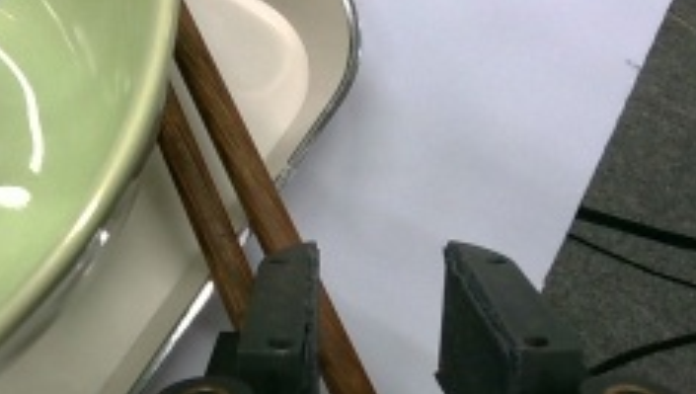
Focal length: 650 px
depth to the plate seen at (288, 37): 15.5 centimetres.
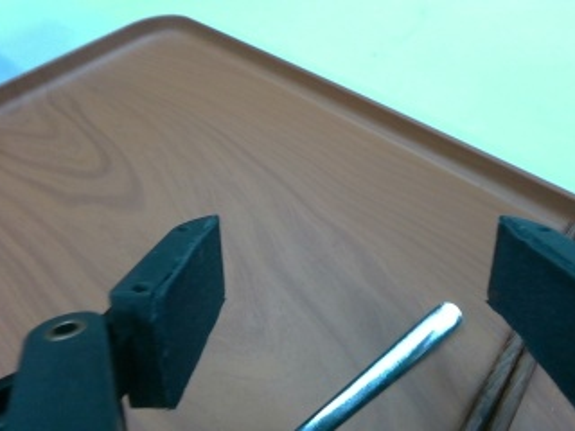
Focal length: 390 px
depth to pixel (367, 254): 16.3 centimetres.
